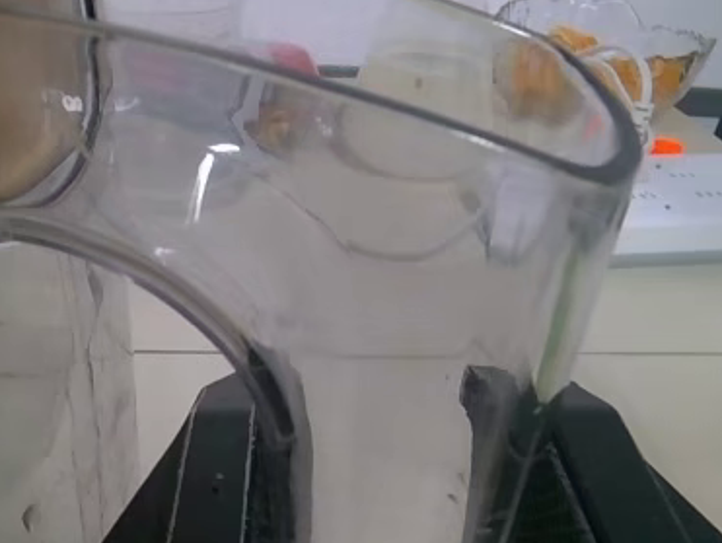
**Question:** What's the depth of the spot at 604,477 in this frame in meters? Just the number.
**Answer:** 0.070

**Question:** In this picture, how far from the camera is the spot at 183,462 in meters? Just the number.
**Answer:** 0.067

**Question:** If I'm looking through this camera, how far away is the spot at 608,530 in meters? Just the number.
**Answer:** 0.065

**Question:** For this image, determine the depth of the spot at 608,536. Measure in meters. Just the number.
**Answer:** 0.064

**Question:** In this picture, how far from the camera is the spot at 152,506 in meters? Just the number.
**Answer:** 0.063

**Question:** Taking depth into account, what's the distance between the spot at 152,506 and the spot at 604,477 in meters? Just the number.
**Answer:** 0.040

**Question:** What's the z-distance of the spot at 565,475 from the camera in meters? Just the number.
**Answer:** 0.071

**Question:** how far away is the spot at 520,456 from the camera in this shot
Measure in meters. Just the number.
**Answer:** 0.077

